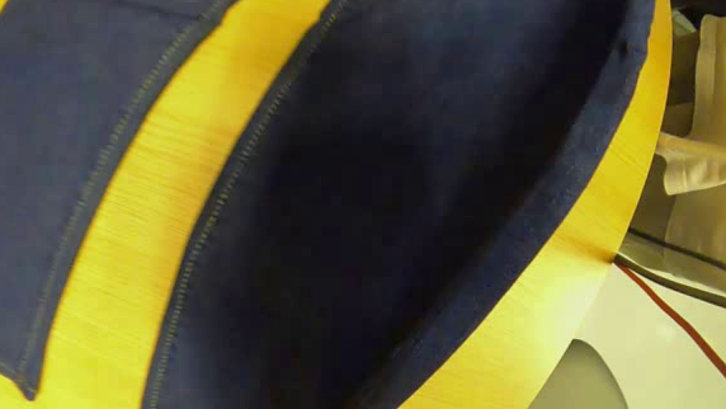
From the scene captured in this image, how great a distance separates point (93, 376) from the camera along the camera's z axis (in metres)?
0.211

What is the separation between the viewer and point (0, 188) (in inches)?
8.00

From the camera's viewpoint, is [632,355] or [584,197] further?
[632,355]

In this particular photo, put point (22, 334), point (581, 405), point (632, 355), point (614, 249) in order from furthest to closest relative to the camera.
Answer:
point (632, 355) > point (581, 405) > point (614, 249) > point (22, 334)

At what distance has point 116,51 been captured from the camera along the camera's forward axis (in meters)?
0.217

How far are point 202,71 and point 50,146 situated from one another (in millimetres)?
114

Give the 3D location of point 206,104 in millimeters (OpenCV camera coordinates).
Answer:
(-90, -73, 228)

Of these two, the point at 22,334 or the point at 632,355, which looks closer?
the point at 22,334

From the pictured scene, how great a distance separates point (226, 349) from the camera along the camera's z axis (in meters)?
0.220

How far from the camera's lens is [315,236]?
8.90 inches

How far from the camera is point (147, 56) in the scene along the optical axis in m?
0.219

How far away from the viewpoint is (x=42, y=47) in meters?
0.209

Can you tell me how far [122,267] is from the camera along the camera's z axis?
0.218 meters

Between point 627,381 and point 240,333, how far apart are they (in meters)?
1.674

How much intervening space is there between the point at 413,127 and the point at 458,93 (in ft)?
0.128

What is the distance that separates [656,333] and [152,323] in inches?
68.67

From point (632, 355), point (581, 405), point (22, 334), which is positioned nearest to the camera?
point (22, 334)

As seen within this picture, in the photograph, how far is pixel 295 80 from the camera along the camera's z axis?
0.235 metres

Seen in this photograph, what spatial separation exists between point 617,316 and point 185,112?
1512 mm

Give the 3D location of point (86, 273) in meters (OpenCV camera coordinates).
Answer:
(-0.175, 0.040, 0.213)

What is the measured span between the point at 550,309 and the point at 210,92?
27.5 centimetres

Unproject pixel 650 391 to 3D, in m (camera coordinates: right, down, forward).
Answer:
(1.293, 0.784, 1.262)
